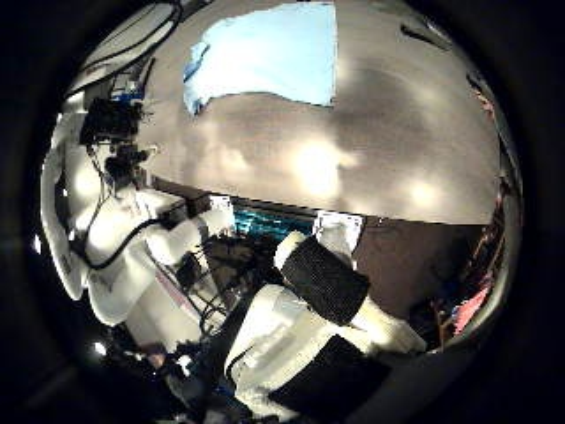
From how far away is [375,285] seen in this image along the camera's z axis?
1.098 metres

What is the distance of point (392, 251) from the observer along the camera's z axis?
3.046ft

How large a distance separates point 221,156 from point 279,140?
0.627 ft

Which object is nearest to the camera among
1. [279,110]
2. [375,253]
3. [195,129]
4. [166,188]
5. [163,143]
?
[279,110]

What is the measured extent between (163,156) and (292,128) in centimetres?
66.5

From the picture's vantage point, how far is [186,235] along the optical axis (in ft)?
1.227

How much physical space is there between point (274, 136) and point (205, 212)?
0.388 meters

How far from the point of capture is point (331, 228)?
1.213 ft

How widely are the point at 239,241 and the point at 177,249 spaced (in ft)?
0.951

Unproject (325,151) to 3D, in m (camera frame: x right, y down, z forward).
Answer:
(0.098, -0.119, 0.253)

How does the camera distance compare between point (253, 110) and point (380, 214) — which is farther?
point (253, 110)

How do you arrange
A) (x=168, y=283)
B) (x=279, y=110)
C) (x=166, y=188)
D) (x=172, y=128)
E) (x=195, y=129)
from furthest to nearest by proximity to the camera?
(x=168, y=283) → (x=166, y=188) → (x=172, y=128) → (x=195, y=129) → (x=279, y=110)

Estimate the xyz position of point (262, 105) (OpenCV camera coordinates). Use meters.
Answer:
(-0.039, -0.247, 0.267)

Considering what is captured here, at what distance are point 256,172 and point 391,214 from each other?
13.22 inches

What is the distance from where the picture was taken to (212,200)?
557 mm

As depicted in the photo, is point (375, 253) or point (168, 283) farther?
point (168, 283)

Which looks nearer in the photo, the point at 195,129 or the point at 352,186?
the point at 352,186

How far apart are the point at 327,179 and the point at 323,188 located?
0.021 m

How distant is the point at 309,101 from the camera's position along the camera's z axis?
0.729ft

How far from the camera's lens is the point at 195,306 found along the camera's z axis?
189.7 centimetres

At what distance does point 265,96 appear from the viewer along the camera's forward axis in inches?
10.04

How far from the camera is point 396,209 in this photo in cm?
22.7

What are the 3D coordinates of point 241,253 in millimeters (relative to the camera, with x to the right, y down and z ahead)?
(-205, 246, 693)
